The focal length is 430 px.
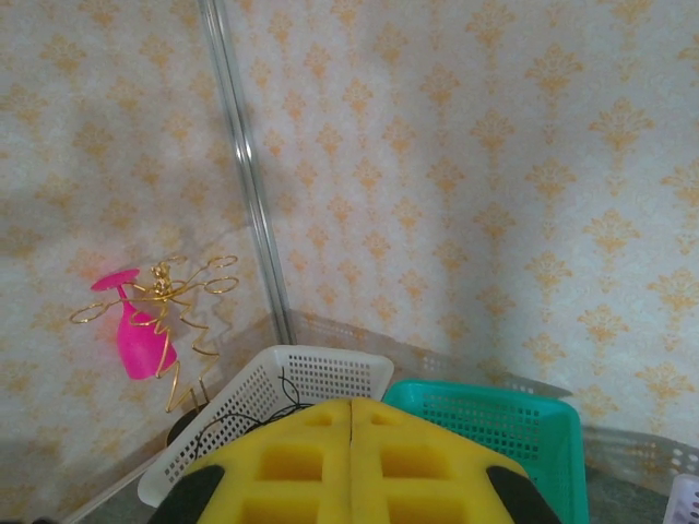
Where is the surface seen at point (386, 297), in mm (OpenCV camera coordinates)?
(58, 70, 773)

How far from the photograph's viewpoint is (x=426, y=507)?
5.8 centimetres

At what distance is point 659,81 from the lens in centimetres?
41.7

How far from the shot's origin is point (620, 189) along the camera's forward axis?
47.2cm

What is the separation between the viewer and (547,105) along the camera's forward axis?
0.489 m

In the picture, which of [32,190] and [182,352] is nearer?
[32,190]

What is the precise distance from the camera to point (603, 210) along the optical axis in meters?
0.491

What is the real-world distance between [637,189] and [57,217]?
782mm

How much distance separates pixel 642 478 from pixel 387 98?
629mm

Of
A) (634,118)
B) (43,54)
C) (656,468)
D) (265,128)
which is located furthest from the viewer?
(265,128)

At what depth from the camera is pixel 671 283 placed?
474 mm

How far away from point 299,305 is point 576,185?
627mm

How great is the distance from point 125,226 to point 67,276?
117mm

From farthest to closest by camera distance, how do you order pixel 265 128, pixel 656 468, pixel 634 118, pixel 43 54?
pixel 265 128, pixel 43 54, pixel 656 468, pixel 634 118

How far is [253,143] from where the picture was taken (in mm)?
849

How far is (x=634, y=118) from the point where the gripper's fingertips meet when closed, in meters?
0.489

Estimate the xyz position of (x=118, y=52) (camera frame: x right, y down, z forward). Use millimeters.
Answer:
(-375, -328, 674)

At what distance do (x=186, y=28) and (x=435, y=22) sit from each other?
464 mm

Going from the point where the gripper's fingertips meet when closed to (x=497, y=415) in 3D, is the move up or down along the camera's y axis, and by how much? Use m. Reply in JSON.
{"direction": "down", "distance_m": 0.194}

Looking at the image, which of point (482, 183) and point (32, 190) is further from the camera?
point (32, 190)

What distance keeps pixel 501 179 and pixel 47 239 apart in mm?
664

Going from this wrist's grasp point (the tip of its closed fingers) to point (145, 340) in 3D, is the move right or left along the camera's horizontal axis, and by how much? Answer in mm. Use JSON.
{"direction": "left", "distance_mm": 344}

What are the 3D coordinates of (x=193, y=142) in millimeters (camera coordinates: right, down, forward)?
(-296, -215, 787)

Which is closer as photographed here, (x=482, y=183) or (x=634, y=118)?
(x=634, y=118)

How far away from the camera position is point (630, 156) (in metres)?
0.455

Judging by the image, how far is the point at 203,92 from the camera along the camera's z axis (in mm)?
788

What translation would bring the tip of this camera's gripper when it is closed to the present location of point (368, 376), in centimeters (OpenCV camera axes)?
(2.5, 17.1, 65.3)
